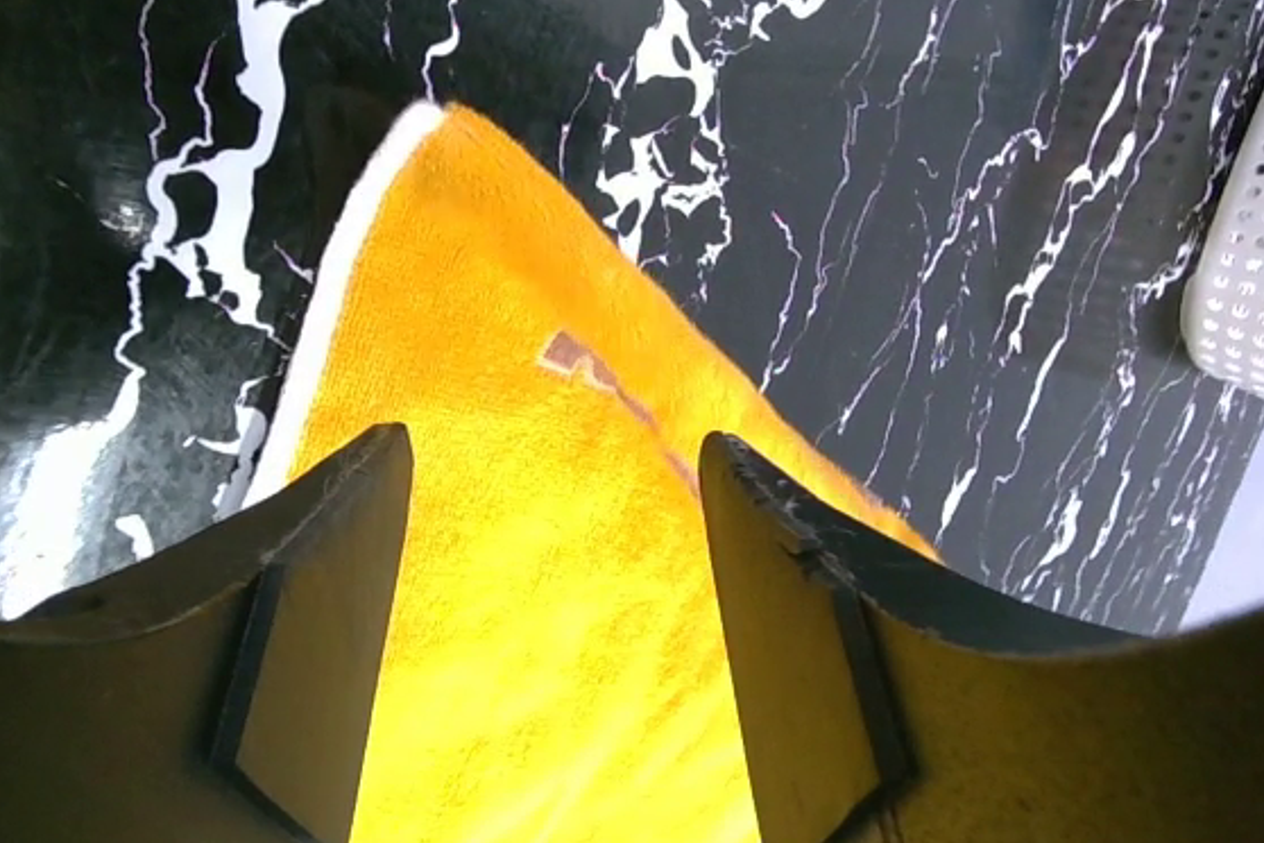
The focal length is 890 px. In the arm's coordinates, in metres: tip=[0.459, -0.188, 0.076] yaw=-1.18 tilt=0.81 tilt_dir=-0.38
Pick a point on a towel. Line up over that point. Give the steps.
Towel: at (553, 717)
Spot straight below the gripper: (404, 361)
Error right in the image ≈ 0.038 m
Error up in the image ≈ -0.112 m
Image right, in the arm's axes = (cos(yaw), sin(yaw)) = (cos(-1.18), sin(-1.18)) = (0.381, -0.925)
Image up, in the arm's axes = (-sin(yaw), cos(yaw)) = (0.925, 0.381)
Move = error right × image right + error up × image up = 0.038 × (0.381, -0.925) + (-0.112) × (0.925, 0.381) = (-0.089, -0.078) m
Target = tip + move = (0.459, -0.188) + (-0.089, -0.078) = (0.370, -0.266) m
Distance to move = √((-0.089)² + (-0.078)²) = 0.118 m
Lined up before the move (within 0.02 m)? 0.118 ≥ 0.02, so no
